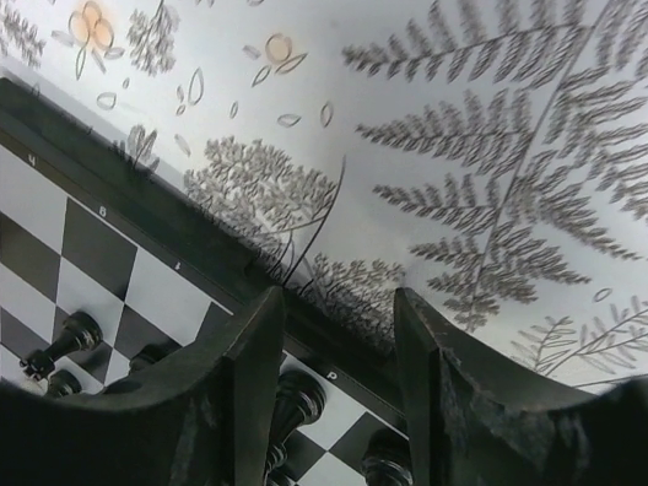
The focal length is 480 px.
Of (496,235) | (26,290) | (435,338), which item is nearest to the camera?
(435,338)

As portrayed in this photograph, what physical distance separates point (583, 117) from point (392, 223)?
0.057 m

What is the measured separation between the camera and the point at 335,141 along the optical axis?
0.135 metres

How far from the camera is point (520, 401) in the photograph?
6.3 centimetres

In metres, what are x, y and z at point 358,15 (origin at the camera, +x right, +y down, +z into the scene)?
(0.009, -0.055, 0.116)

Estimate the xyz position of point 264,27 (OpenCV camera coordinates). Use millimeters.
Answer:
(-16, -57, 128)

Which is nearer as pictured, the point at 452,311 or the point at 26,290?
the point at 452,311

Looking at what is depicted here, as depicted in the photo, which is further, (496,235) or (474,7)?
(496,235)

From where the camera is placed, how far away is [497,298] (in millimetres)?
137

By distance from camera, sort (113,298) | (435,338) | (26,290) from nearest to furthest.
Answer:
(435,338)
(113,298)
(26,290)

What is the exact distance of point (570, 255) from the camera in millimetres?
122

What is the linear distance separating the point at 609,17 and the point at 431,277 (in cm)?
7.9

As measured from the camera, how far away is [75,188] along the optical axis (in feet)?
0.546

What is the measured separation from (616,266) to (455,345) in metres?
0.054

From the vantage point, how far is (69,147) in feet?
0.549

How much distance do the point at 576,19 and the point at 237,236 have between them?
118mm

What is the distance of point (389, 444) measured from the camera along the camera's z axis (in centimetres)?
16.6

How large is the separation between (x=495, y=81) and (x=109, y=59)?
11.9cm

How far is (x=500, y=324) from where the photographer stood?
141 millimetres

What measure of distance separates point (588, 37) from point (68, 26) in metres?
0.151

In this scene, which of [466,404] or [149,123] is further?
[149,123]

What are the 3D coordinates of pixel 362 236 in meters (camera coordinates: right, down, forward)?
(0.012, -0.002, 0.146)

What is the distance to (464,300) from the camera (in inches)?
5.60
